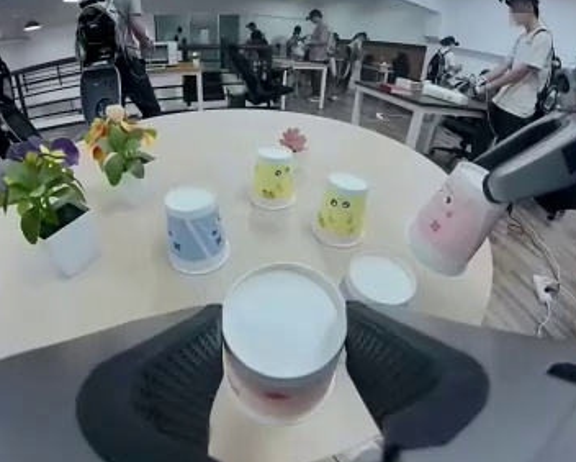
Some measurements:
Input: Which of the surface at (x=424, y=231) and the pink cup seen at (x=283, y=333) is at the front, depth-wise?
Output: The pink cup seen at (x=283, y=333) is the nearer one.
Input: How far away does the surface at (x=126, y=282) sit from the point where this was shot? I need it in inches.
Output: 9.8 in or so.
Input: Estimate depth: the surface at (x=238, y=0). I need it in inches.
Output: 125.3 in.
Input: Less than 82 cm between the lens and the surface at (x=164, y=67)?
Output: no
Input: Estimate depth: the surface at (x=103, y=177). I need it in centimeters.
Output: Close to 40.8 cm.
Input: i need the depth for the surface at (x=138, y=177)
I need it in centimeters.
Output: Estimated at 30.1 cm.
